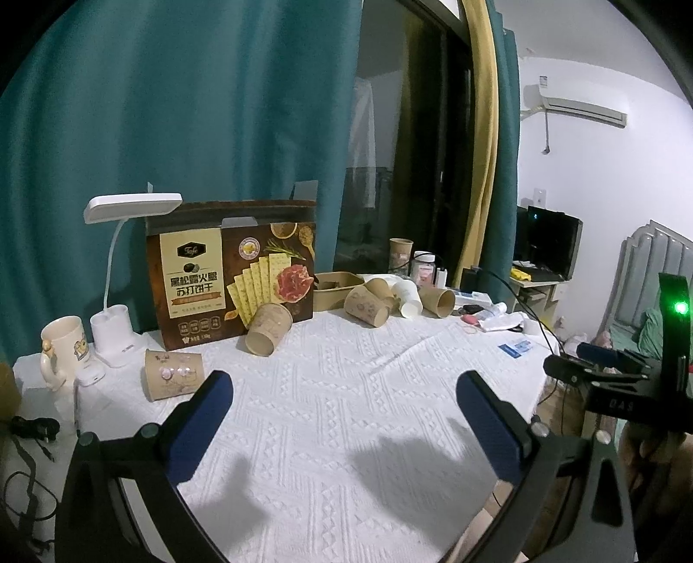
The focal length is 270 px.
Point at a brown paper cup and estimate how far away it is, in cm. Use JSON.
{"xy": [273, 321], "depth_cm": 46.0}
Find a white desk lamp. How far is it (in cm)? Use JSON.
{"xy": [116, 343], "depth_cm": 35.6}
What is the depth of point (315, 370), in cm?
43.0
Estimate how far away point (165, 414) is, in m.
0.278
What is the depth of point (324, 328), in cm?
56.7
